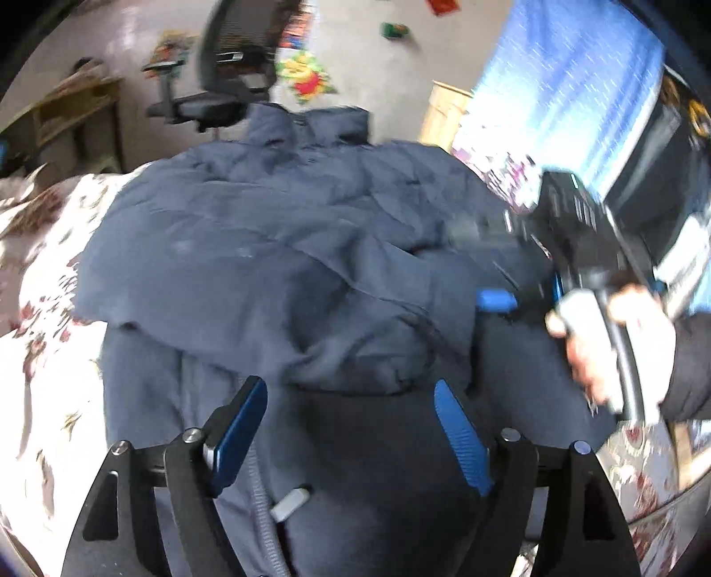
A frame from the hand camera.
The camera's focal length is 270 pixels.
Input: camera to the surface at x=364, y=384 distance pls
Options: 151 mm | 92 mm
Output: 151 mm
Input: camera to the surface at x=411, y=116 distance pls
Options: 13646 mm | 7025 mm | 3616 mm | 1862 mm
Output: 1862 mm
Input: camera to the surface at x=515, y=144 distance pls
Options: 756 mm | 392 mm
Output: 756 mm
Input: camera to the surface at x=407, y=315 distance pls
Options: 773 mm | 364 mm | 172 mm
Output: 172 mm
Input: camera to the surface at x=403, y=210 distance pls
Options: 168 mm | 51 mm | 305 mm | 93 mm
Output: 305 mm
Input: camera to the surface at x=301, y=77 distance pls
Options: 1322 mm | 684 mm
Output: 1322 mm
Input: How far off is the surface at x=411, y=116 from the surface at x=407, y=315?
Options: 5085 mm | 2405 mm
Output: 2405 mm
